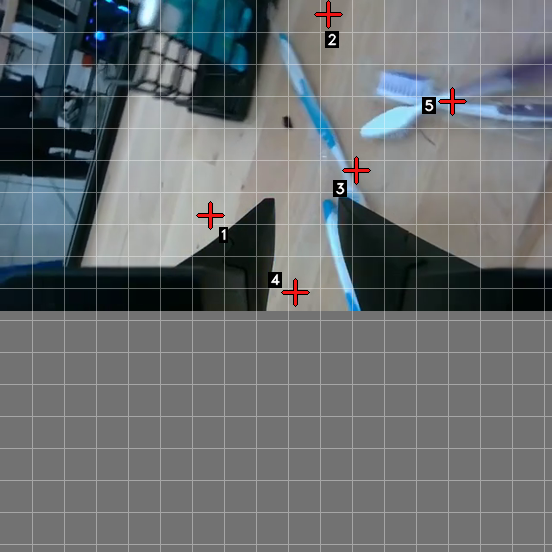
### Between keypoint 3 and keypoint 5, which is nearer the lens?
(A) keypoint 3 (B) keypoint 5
(B)

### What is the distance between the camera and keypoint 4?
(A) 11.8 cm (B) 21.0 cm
(B)

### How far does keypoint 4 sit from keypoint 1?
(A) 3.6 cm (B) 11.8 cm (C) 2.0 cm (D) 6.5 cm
(B)

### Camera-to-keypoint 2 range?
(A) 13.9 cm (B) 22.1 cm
(B)

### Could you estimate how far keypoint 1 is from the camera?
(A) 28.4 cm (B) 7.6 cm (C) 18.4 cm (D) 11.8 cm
(A)

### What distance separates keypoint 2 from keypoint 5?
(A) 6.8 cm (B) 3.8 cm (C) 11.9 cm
(C)

